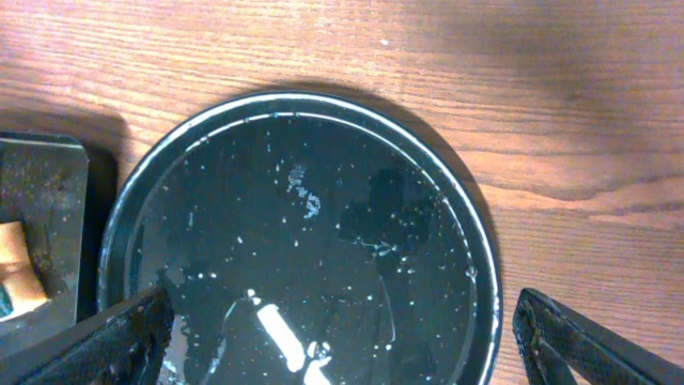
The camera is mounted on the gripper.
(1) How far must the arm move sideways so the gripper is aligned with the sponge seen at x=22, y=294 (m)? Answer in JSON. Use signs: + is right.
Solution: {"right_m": -0.31}
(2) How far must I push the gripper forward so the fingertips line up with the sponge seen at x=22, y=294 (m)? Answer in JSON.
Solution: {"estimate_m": 0.19}
